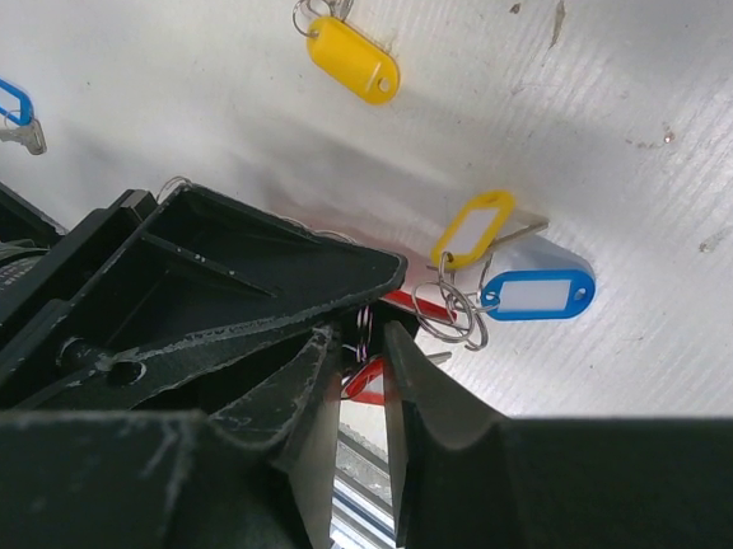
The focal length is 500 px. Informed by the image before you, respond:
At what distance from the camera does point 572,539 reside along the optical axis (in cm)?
3.0

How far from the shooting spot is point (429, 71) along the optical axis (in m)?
0.203

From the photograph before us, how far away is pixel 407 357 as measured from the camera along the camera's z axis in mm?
110

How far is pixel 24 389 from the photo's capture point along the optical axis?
124 millimetres

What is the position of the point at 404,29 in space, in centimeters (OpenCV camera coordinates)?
(1.5, -10.1, 20.2)

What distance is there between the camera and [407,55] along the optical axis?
20.5 centimetres

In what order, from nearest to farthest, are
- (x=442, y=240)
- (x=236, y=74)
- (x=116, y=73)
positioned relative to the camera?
1. (x=442, y=240)
2. (x=236, y=74)
3. (x=116, y=73)

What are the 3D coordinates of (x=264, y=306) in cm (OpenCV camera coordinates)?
(-2.9, 0.9, 14.2)

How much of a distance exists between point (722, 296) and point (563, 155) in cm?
7.9

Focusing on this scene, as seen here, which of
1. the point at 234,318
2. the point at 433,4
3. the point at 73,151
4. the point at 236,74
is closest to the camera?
the point at 234,318

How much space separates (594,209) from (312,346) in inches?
5.27

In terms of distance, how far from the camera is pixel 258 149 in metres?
0.256

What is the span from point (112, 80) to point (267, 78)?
112 mm

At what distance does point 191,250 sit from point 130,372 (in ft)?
0.156

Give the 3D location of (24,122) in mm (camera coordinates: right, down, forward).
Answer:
(-230, -102, 330)

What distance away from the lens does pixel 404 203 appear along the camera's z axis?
230 mm

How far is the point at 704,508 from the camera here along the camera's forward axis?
3.1cm

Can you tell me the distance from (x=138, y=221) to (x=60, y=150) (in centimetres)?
22.0

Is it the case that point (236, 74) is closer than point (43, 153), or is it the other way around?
point (236, 74)

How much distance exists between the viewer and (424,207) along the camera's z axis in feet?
0.740

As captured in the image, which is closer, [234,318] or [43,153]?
[234,318]

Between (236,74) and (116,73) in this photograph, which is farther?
(116,73)

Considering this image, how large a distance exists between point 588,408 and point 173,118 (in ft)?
0.854
